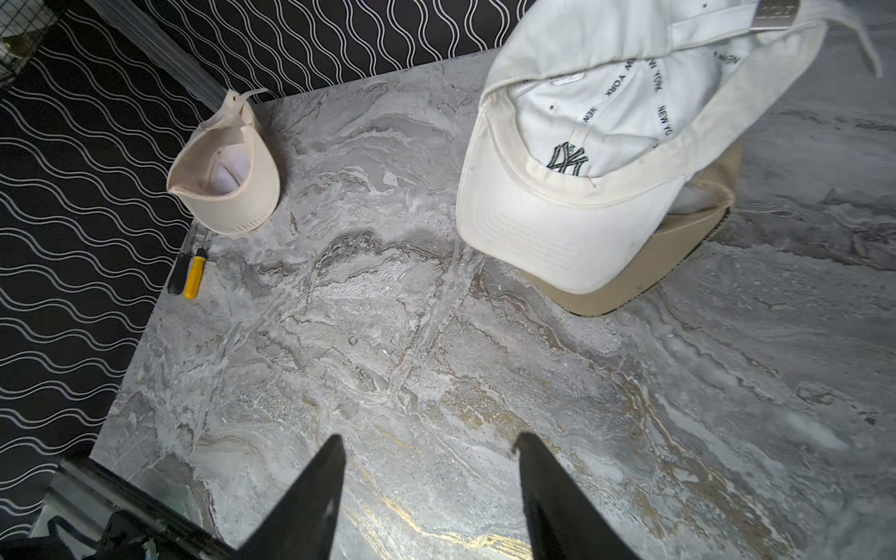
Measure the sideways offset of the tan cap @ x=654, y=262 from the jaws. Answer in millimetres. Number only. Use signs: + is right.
175
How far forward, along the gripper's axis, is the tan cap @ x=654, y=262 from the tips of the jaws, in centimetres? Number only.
16.8
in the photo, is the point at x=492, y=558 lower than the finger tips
yes
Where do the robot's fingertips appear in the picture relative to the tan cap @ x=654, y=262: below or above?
below
